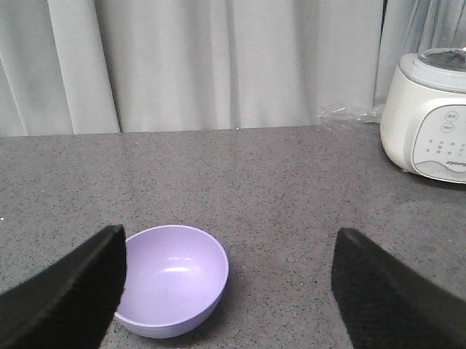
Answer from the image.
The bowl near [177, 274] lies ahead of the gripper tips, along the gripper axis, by 26 cm.
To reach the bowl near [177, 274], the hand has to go left.
